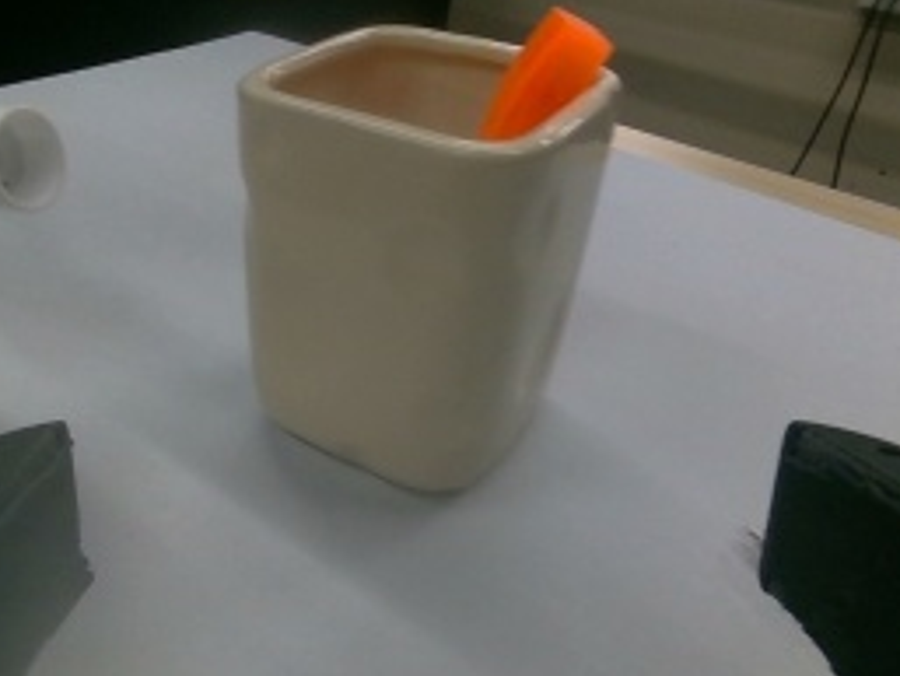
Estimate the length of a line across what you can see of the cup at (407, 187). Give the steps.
True size ≈ 12.5 cm
Edge pixels: (342, 456), (445, 34)
Apparent size = √((445 − 342)² + (456 − 34)²) = 434 px
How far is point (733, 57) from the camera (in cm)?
129.0
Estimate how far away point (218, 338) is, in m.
0.285
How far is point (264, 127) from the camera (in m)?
0.178
